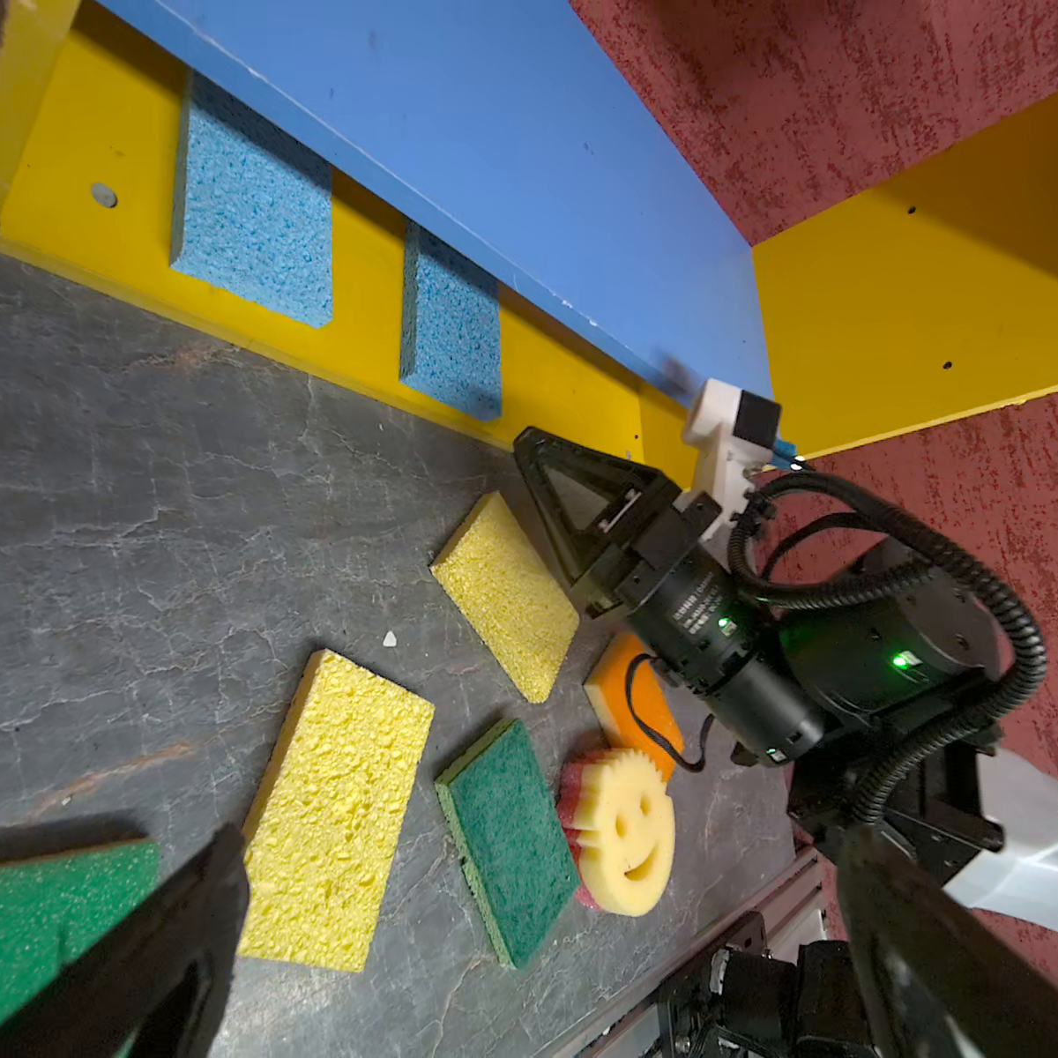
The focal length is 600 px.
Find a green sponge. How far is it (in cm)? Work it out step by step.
Pixel: (493, 791)
Edge pixels: (476, 743), (543, 939)
Size in the image = √((543 - 476)² + (939 - 743)²) = 207 px
Physical size ≈ 12.1 cm
Distance = focal length × physical size / size in the image = 600 × 12.1 / 207 = 35.1 cm
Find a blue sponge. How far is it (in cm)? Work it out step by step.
Pixel: (252, 200)
Edge pixels: (176, 193), (330, 206)
Size in the image = √((330 - 176)² + (206 - 193)²) = 155 px
Physical size ≈ 8.0 cm
Distance = focal length × physical size / size in the image = 600 × 8.0 / 155 = 31.0 cm
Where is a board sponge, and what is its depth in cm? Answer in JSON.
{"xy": [323, 824], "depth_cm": 27.7}
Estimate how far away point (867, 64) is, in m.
0.574
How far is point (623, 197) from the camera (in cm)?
35.9
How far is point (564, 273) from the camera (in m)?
0.290
